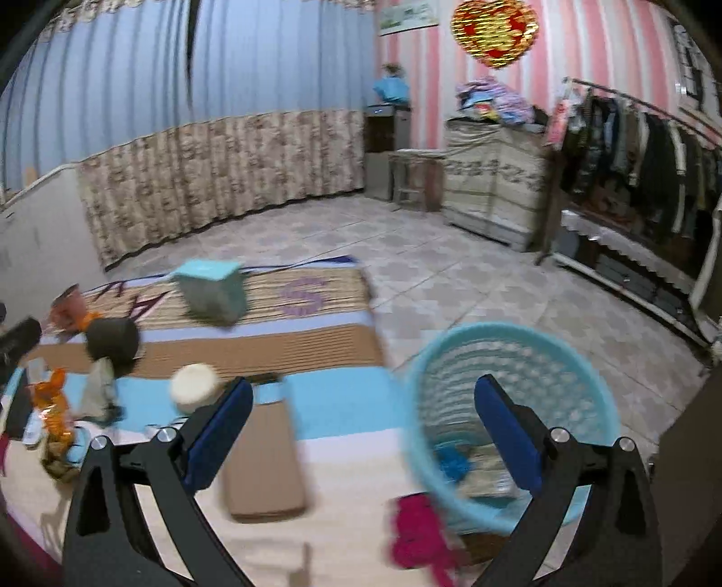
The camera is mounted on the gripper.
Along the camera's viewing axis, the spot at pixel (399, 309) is 1.20 m out.
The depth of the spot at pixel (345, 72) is 2.17 m.
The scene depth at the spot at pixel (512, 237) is 1.75 m.
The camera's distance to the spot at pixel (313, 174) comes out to 2.60 m.
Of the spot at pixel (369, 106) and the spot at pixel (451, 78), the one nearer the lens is the spot at pixel (451, 78).
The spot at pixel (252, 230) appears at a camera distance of 2.07 m.
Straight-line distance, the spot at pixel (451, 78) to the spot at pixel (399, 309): 2.27 m.
